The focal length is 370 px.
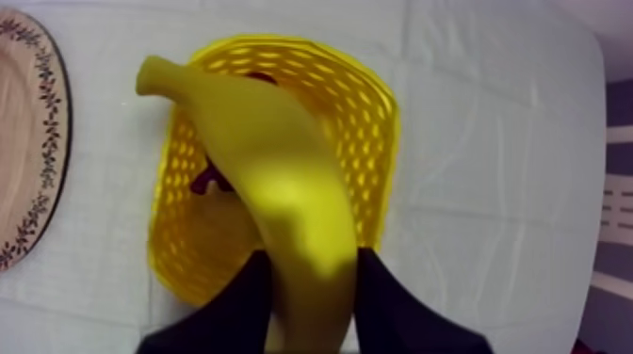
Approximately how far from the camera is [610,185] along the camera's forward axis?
0.581 m

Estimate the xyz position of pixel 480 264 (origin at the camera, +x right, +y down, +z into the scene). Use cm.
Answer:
(20.2, 11.2, 44.0)

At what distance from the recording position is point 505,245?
451mm

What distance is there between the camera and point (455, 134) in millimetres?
419

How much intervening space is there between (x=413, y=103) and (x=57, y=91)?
382 mm

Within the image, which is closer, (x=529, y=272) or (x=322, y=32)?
(x=322, y=32)

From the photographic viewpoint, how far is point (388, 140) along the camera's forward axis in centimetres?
29.5

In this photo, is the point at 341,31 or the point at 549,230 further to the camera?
the point at 549,230

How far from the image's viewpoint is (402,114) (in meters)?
0.398

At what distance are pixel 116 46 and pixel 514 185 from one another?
51.1cm

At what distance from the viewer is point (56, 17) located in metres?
0.285

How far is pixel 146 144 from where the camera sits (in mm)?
323

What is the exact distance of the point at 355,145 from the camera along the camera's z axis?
0.343 m

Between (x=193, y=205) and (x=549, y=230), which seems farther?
(x=549, y=230)

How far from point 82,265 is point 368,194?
296mm

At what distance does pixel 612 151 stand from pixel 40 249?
94.2 centimetres

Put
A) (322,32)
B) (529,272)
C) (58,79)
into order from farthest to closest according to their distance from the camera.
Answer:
(529,272) → (322,32) → (58,79)

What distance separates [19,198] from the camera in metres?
0.277

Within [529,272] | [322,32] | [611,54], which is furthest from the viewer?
[611,54]

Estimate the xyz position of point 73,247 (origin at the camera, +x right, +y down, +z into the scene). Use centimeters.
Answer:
(-25.8, 7.0, 30.2)

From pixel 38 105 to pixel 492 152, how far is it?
0.529 meters

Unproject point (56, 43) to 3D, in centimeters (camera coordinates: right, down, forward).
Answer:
(-28.3, -14.2, 28.8)

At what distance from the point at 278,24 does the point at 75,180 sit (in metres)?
0.263
